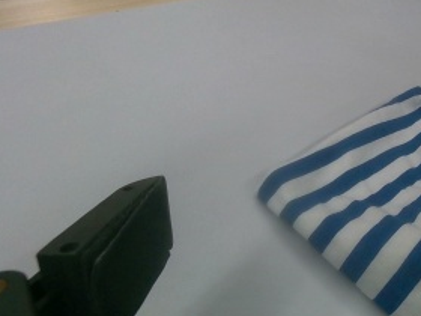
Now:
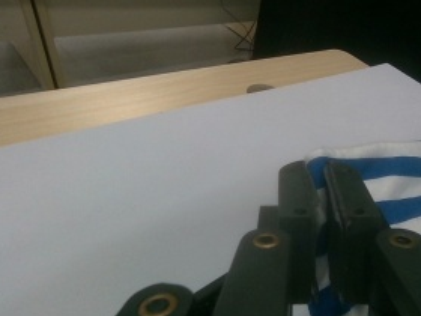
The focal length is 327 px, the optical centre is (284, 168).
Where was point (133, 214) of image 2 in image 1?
[83, 104]
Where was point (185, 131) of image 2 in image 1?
[146, 28]
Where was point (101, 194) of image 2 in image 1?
[45, 87]
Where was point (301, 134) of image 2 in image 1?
[282, 29]
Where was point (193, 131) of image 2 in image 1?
[155, 28]
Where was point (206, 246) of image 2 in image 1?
[171, 131]
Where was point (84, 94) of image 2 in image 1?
[32, 3]
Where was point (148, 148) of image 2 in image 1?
[102, 43]
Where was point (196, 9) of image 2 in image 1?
out of view
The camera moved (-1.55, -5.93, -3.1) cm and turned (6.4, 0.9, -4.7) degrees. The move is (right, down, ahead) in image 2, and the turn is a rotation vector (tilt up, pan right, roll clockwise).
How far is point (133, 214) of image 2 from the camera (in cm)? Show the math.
In image 1: (83, 104)
Lens distortion: small
Without the rotation = (83, 104) rotated by (-6.4, -0.9, 4.7) degrees = (84, 125)
Disparity in y = 125 − 214 = -89 px
Pixels from centre = 125 − 168 = -43 px
Depth = (focal length × move down − pixels from centre × move ahead) / disparity = (327 × (-5.93) − (-43) × (-3.1)) / (-89) = (-1939.11 − 133.3) / (-89) = -2072.41 / (-89) = 23.3 cm
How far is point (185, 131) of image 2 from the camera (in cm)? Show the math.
In image 1: (146, 28)
Lens distortion: small
Without the rotation = (146, 28) rotated by (-6.4, -0.9, 4.7) degrees = (156, 58)
Disparity in y = 58 − 131 = -73 px
Pixels from centre = 58 − 168 = -110 px
Depth = (focal length × move down − pixels from centre × move ahead) / disparity = (327 × (-5.93) − (-110) × (-3.1)) / (-73) = (-1939.11 − 341) / (-73) = -2280.11 / (-73) = 31.2 cm
